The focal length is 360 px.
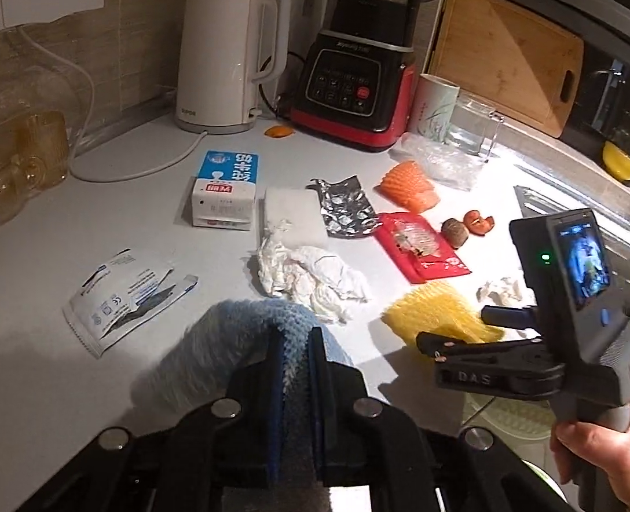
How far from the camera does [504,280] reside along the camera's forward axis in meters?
0.34

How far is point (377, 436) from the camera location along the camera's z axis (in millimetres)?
71

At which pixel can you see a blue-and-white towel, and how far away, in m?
(237,337), 0.127 m

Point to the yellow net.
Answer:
(422, 311)

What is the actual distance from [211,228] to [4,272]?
0.747 ft

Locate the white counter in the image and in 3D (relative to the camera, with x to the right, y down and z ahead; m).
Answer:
(11, 343), at (-0.242, 0.071, 0.202)

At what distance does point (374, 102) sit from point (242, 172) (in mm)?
292

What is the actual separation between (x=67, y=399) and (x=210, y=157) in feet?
0.99

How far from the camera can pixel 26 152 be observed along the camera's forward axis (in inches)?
12.65

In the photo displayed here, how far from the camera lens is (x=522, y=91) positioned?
0.72 metres

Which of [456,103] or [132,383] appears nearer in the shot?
[132,383]

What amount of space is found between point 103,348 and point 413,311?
254 mm

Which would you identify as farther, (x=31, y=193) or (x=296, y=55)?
(x=296, y=55)

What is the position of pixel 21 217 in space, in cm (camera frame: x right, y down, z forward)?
(-34.6, -4.6, 31.4)

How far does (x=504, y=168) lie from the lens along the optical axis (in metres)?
0.70

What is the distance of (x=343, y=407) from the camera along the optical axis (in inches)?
3.36

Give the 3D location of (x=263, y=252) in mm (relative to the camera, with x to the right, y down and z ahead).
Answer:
(-45, -3, 309)

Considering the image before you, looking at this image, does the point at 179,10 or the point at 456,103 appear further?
the point at 456,103

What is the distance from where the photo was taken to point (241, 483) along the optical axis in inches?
2.50

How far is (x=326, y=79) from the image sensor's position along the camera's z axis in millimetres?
553
